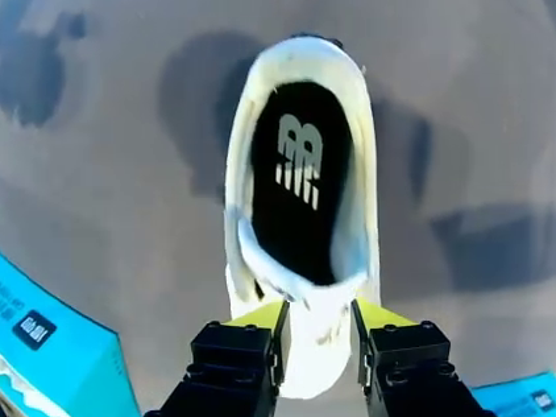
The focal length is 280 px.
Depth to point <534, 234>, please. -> 214 mm.
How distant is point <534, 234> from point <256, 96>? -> 321 mm.
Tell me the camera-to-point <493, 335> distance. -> 254 mm.
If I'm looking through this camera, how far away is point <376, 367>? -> 70 mm.
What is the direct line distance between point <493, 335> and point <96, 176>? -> 496 mm.
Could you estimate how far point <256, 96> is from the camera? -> 116 mm.
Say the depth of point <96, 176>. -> 235 mm.
